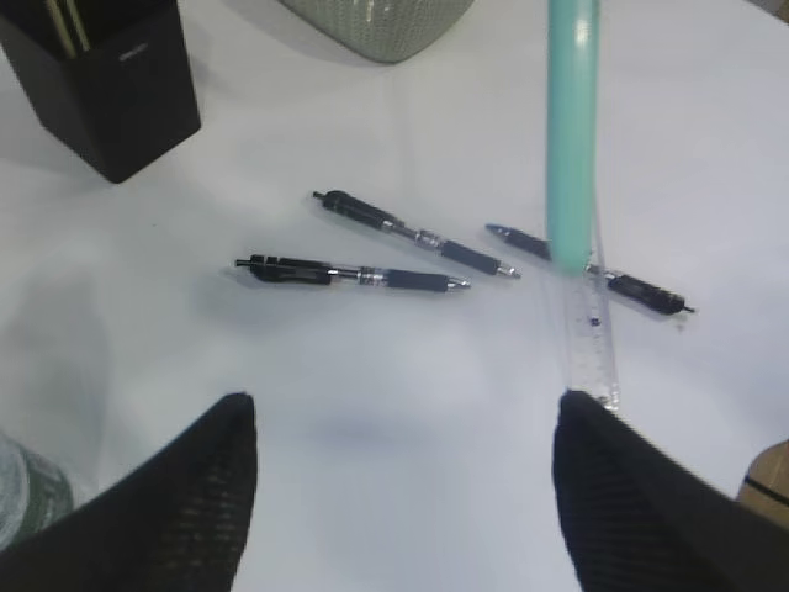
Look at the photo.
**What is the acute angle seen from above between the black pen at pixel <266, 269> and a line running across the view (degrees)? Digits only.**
2

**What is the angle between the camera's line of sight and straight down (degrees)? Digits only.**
29

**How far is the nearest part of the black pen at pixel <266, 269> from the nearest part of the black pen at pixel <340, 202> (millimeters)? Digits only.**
14

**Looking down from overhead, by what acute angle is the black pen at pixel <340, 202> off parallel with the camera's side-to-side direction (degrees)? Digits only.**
21

